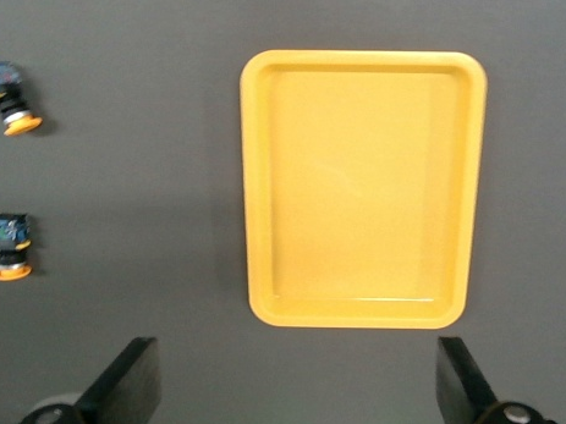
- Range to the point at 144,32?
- 536 millimetres, roughly.
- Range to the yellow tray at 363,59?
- 492 millimetres, roughly.
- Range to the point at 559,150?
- 523 millimetres, roughly.
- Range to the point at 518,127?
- 520 millimetres, roughly.
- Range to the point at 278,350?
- 647 millimetres, roughly.
